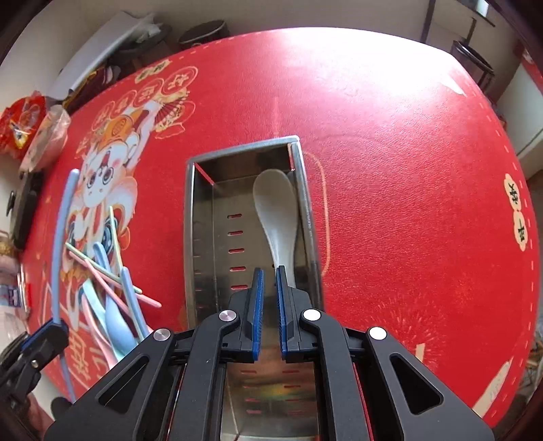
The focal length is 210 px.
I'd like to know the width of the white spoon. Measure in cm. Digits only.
3
